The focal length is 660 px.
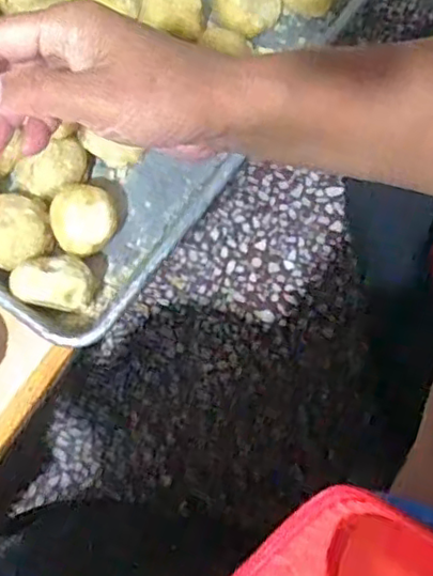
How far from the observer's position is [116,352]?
71.8 cm

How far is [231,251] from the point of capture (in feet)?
2.510

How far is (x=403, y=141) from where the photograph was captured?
1.059 feet

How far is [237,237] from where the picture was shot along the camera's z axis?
30.33 inches

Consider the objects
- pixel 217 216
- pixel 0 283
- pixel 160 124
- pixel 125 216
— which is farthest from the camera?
pixel 217 216

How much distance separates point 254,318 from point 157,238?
0.286 meters

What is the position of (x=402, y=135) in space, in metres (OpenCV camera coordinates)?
(0.086, -0.072, 0.319)

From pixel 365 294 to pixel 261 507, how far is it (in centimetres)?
25.0

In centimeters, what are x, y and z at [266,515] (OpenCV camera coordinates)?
(4.7, 22.7, 70.0)

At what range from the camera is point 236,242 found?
2.526 feet

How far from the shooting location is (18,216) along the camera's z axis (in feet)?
1.431

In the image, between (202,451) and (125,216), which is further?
(202,451)

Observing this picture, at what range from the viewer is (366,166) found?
338mm

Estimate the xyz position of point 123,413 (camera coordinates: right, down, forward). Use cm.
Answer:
(-10.0, 13.2, 70.9)

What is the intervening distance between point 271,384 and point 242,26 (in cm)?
38.0

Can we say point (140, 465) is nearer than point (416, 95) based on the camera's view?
No

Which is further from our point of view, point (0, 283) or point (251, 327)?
point (251, 327)

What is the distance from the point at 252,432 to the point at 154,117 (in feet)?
1.638

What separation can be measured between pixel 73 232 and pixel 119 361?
0.297m

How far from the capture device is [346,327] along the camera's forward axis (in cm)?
74.9

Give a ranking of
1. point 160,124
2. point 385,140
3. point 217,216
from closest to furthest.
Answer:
point 160,124 < point 385,140 < point 217,216

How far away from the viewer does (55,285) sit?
0.418 meters

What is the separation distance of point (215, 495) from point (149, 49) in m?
0.531
